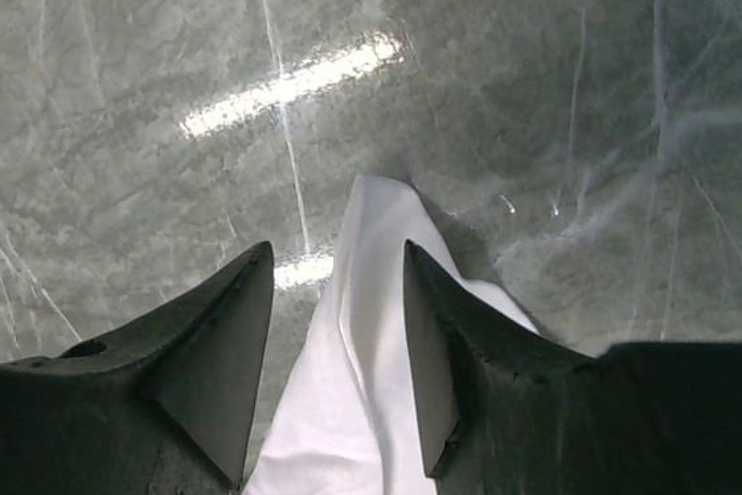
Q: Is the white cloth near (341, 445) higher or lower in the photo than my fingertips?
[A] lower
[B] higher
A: [A] lower
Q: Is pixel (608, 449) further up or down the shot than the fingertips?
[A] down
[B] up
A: [A] down
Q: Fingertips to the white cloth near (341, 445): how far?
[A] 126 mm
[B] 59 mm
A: [A] 126 mm
